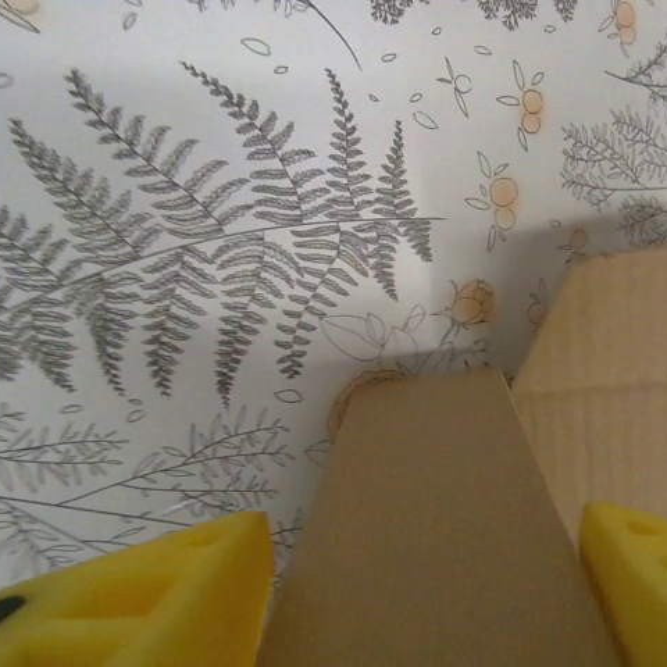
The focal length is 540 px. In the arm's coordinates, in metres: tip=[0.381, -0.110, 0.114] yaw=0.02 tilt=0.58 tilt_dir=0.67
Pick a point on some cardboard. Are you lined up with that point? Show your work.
Cardboard: pixel (437, 559)
Where the gripper would land: (422, 532)
Offset right in the image ≈ -0.002 m
Offset up in the image ≈ 0.000 m
Image right, in the arm's axes = (cos(yaw), sin(yaw)) = (cos(0.02), sin(0.02)) = (1.000, 0.020)
Image up, in the arm's axes = (-sin(yaw), cos(yaw)) = (-0.020, 1.000)
Move = offset right × image right + offset up × image up = -0.002 × (1.000, 0.020) + 0.000 × (-0.020, 1.000) = (-0.002, 0.000) m
Target = tip + move = (0.381, -0.110) + (-0.002, 0.000) = (0.379, -0.110) m
Length of the move = √((-0.002)² + 0.000²) = 0.002 m
Lined up (within 0.02 m)? 0.002 < 0.02, so yes
